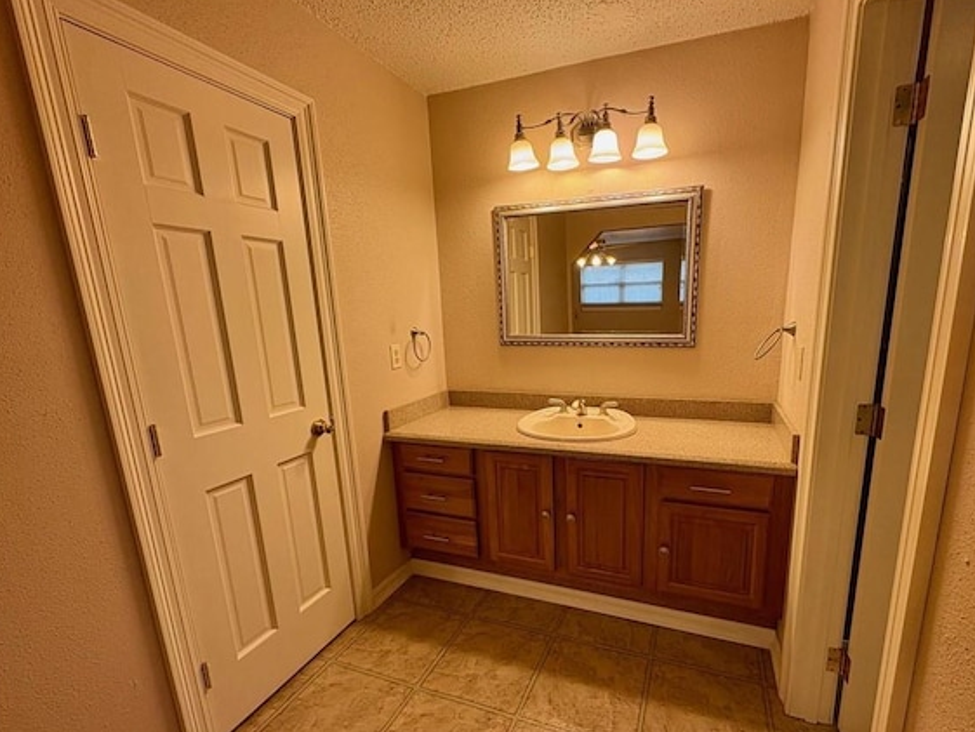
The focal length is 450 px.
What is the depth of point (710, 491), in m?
1.671
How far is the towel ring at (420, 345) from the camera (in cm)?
227.5
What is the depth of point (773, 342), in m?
1.959
